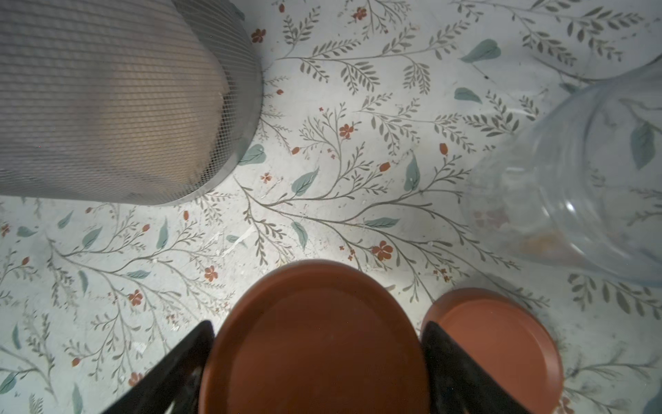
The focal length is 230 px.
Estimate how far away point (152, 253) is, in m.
0.241
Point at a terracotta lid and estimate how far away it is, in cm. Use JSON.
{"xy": [318, 347], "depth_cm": 7.3}
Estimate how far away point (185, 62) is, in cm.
15.3
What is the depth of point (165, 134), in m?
0.164
